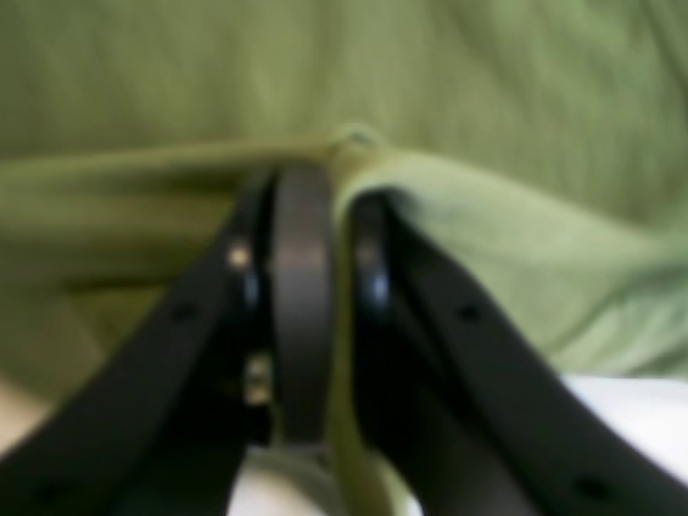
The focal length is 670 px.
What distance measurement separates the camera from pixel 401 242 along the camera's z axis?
9.9cm

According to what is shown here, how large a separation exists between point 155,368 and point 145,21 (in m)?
0.218

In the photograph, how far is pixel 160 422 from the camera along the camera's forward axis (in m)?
0.065

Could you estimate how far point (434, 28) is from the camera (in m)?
0.237

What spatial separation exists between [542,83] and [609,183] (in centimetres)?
4.0

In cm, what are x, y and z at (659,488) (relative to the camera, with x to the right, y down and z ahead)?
(2.7, 2.0, 5.8)

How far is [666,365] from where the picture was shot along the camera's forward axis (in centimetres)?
18.6

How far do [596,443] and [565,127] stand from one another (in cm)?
17.1

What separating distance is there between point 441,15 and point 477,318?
0.181 meters

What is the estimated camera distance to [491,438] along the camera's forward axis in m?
0.065

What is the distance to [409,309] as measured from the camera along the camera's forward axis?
0.090m

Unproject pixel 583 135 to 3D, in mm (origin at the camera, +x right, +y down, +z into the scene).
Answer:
(77, -39, 215)

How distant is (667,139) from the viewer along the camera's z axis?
0.214 meters

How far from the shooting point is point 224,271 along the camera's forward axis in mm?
91

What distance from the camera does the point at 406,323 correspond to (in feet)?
0.288

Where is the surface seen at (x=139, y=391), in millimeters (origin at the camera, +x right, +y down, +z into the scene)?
(-22, 14, 70)
